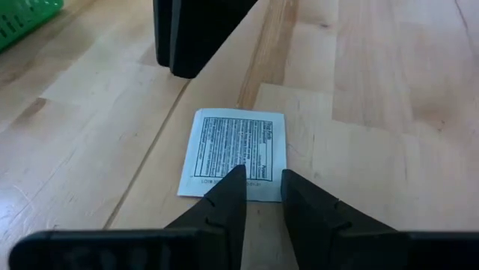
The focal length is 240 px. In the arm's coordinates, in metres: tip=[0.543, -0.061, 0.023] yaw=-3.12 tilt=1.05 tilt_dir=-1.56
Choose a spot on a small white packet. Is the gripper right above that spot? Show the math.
Small white packet: at (236, 146)
Going straight down, the gripper lands at: (263, 183)
Error right in the image ≈ -0.014 m
Error up in the image ≈ 0.020 m
Image right, in the arm's axes = (cos(yaw), sin(yaw)) = (cos(-3.12), sin(-3.12)) = (-1.000, -0.022)
Image up, in the arm's axes = (-sin(yaw), cos(yaw)) = (0.022, -1.000)
Move = error right × image right + error up × image up = -0.014 × (-1.000, -0.022) + 0.020 × (0.022, -1.000) = (0.014, -0.020) m
Target = tip + move = (0.543, -0.061) + (0.014, -0.020) = (0.557, -0.081) m
Distance to move = √(0.014² + (-0.020)²) = 0.024 m
Lined up (within 0.02 m)? 0.024 ≥ 0.02, so no
